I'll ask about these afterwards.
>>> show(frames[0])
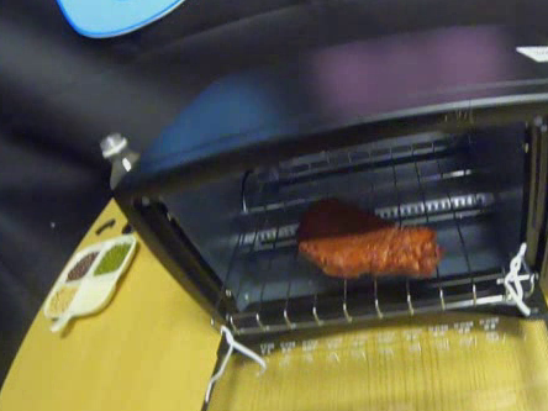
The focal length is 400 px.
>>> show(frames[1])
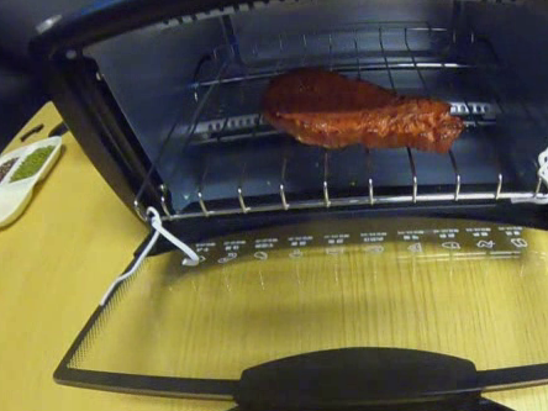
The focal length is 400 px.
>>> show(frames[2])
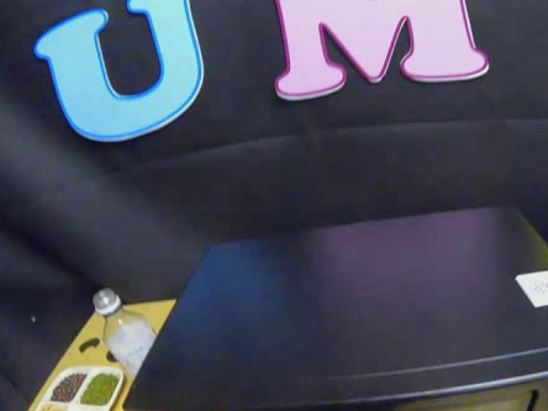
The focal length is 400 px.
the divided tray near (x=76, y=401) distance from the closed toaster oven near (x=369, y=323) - 19 in
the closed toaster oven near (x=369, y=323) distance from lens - 9 in
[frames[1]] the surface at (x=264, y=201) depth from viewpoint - 10 in
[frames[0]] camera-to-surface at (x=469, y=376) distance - 9 in
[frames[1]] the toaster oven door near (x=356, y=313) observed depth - 8 in
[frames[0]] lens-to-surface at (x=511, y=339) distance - 9 in
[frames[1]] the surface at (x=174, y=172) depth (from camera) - 10 in
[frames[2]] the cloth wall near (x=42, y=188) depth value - 30 in
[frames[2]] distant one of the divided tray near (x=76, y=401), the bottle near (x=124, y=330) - The divided tray
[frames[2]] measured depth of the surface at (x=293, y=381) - 8 in
